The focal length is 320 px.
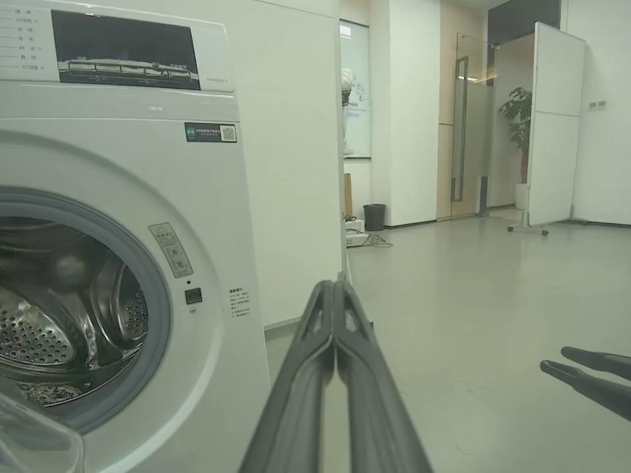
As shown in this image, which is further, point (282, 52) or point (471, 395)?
point (282, 52)

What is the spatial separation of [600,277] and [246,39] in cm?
222.2

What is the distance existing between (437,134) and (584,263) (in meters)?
1.883

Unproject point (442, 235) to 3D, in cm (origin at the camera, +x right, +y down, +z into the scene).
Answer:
(125.5, -1.2, 319.0)

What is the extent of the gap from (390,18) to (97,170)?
131.60 inches

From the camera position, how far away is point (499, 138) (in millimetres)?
3768

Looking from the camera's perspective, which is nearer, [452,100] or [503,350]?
[503,350]

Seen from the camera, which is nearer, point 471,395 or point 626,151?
point 471,395

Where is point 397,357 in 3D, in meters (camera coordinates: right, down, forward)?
(0.290, 0.425, 1.116)

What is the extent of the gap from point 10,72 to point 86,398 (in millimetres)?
413

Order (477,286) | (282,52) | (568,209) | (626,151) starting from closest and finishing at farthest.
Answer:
(282,52)
(477,286)
(626,151)
(568,209)

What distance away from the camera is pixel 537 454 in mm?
689

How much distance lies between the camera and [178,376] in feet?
1.609

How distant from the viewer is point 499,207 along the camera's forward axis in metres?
3.876

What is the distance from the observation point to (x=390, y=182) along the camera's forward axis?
3348mm

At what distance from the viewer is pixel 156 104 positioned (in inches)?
16.61

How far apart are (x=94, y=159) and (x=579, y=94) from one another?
149.42 inches

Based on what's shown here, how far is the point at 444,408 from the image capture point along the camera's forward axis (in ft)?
2.825

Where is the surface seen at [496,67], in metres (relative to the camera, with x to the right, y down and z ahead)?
(1.935, -1.813, 3.433)

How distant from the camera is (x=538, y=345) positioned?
1.139 meters

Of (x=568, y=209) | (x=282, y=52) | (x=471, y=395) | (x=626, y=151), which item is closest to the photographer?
(x=471, y=395)

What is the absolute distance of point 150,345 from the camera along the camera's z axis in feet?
1.516

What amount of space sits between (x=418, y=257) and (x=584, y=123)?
7.097 ft
